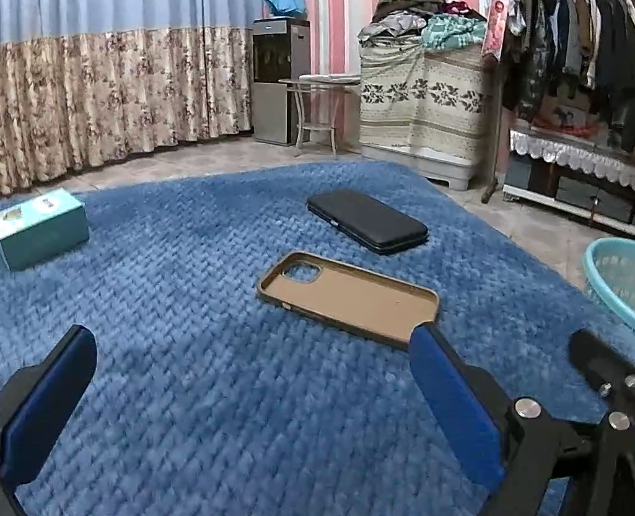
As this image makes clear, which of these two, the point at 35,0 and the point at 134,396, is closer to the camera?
the point at 134,396

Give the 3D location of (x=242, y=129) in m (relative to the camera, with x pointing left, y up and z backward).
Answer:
(0.633, 1.111, -3.144)

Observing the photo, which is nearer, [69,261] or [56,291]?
[56,291]

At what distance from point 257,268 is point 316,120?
8.971 feet

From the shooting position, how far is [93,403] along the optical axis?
0.21m

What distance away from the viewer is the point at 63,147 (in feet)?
6.60

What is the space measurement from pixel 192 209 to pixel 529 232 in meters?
1.76

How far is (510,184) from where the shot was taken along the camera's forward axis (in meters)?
2.07

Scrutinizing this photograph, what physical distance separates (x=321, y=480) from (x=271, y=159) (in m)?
2.59

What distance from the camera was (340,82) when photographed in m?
2.42

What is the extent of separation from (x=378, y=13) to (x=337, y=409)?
7.881 ft

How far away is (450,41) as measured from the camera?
5.893 ft

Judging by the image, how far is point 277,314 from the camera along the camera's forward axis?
1.018 feet

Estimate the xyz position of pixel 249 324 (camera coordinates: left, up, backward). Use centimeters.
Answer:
(5.3, -5.3, -29.7)

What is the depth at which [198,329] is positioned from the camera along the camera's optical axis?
28.6cm

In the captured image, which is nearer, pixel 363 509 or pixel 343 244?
pixel 363 509

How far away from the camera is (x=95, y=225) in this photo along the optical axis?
1.377ft

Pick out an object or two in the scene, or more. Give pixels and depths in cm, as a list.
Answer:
- teal box (40,227): 33.3 cm
- phone case (350,298): 33.3 cm
- blue quilted blanket (220,447): 19.9 cm
- black wallet-like case (365,221): 44.4 cm
